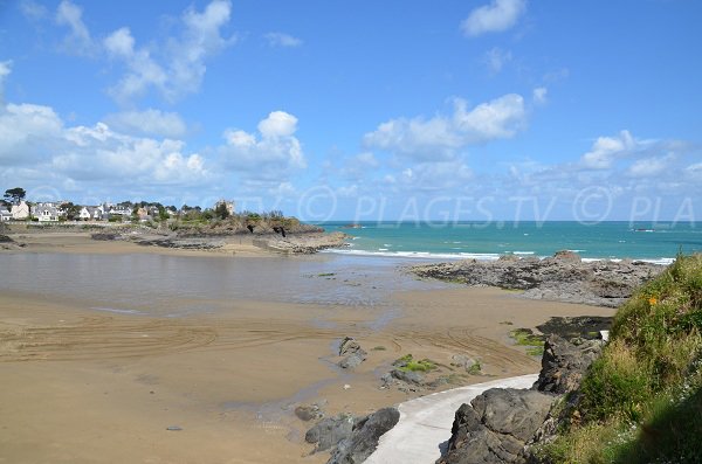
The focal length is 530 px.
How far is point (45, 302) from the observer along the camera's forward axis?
2302cm

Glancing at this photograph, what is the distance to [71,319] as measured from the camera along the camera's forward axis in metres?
18.9

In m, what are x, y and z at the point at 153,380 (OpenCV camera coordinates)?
(-4.66, 3.51, 12.58)

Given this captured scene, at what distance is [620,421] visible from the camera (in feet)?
16.9

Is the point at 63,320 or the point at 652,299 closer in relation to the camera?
the point at 652,299

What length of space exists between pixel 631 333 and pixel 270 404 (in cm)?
755

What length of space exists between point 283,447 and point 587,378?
211 inches

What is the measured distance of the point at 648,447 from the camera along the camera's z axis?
450 centimetres

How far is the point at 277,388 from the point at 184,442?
11.4 feet

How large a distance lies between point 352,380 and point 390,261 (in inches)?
1488

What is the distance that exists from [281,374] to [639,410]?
9654mm

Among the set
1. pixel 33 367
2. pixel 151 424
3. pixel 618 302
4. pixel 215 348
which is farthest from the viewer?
pixel 618 302

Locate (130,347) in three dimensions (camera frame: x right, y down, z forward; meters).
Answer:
(-6.44, 3.38, 15.53)

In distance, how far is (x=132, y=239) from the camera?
259 ft

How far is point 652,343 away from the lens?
5.66 meters

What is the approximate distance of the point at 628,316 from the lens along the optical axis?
615 cm

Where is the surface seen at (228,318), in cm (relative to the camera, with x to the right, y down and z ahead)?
(-477, 338, 2075)

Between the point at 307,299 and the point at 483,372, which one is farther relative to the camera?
the point at 307,299

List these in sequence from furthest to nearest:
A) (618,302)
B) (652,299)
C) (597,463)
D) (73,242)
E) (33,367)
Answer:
(73,242) > (618,302) > (33,367) > (652,299) > (597,463)

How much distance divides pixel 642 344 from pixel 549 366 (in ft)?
7.30

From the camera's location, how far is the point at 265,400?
11.5 m

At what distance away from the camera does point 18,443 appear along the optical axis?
28.5 ft

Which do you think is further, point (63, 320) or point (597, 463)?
point (63, 320)
